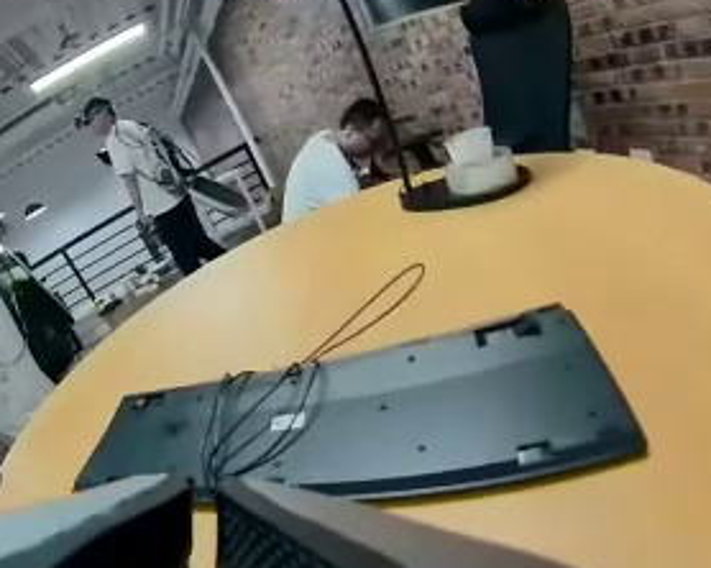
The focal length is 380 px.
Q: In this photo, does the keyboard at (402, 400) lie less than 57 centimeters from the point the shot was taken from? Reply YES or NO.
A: YES.
